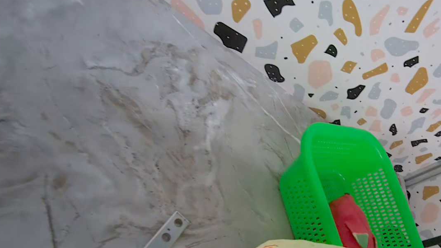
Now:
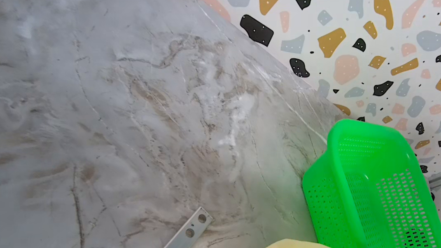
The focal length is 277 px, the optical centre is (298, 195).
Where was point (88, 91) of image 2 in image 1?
[58, 100]
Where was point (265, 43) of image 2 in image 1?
[239, 50]
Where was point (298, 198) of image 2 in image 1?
[275, 200]
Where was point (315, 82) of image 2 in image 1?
[290, 86]
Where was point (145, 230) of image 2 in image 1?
[121, 235]
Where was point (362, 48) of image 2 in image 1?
[333, 54]
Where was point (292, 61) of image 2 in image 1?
[267, 66]
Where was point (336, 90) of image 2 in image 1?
[311, 94]
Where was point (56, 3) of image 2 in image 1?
[22, 12]
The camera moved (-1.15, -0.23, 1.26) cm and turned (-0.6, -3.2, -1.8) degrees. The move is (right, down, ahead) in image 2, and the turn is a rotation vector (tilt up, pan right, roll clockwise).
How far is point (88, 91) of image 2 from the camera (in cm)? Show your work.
In image 1: (58, 100)
Lens distortion: small, but non-square pixels can throw off triangulation
Depth by eye ≈ 25.9 cm
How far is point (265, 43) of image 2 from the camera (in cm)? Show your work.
In image 1: (239, 50)
Lens distortion: small, but non-square pixels can throw off triangulation
Depth by eye ≈ 48.4 cm
